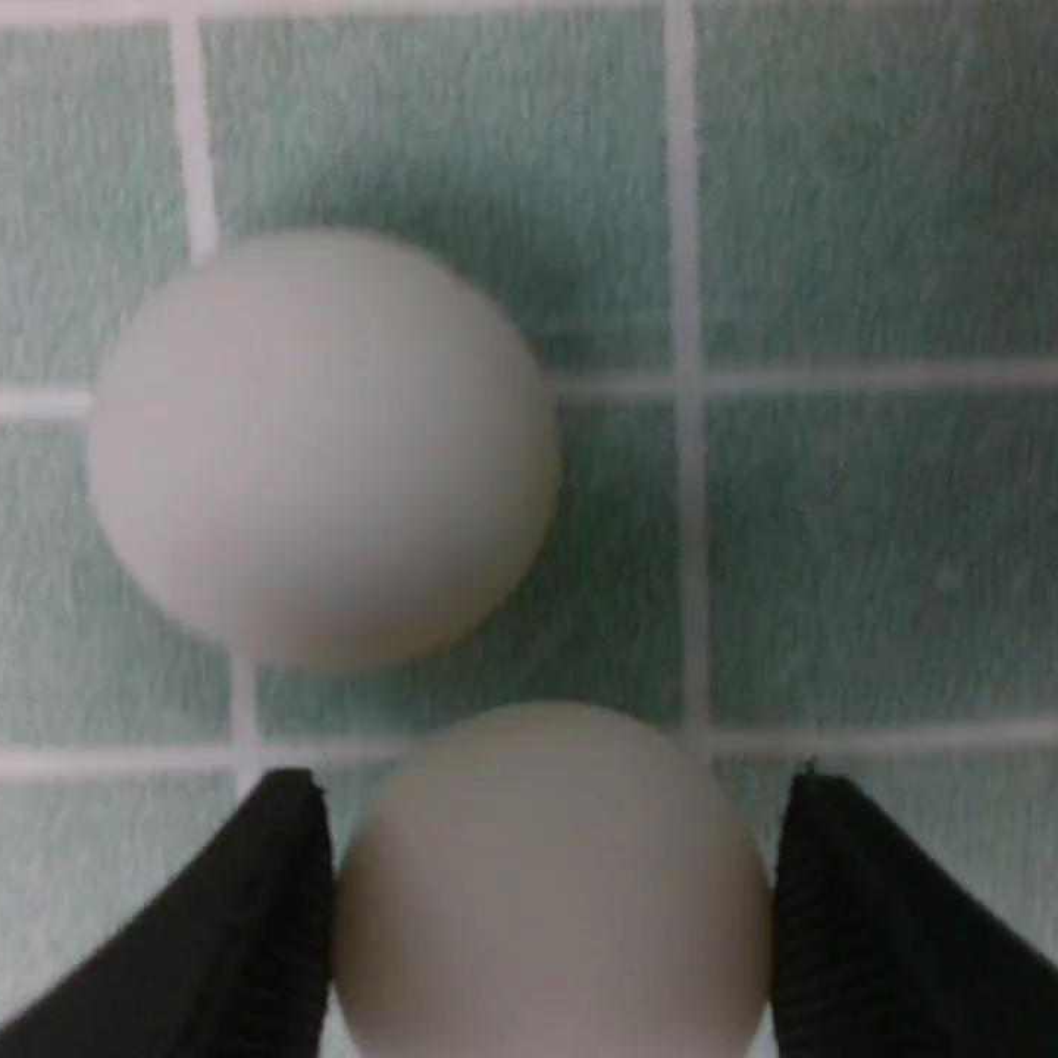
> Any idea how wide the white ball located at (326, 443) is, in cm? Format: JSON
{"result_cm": 4.1}
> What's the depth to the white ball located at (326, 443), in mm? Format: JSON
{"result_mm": 110}
